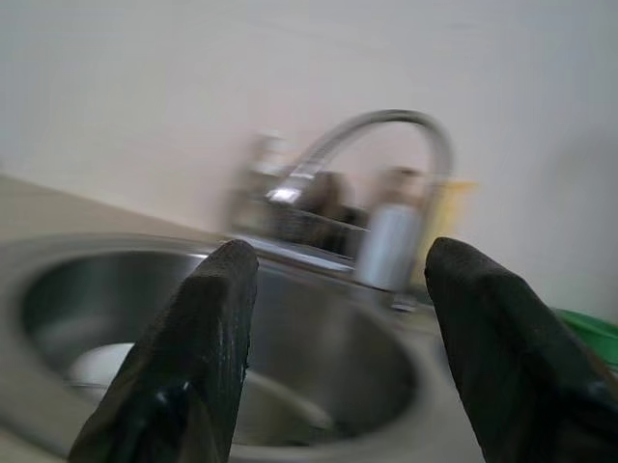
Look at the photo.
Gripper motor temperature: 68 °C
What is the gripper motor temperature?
The gripper motor temperature is 68 °C.

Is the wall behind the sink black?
No, it's whitish.

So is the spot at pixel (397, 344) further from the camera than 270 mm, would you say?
Yes.

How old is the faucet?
Can't tell from the photo.

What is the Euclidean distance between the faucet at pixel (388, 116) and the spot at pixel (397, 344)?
Around 259 mm, point to point.

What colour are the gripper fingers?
Black.

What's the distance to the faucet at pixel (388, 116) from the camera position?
Around 456 mm.

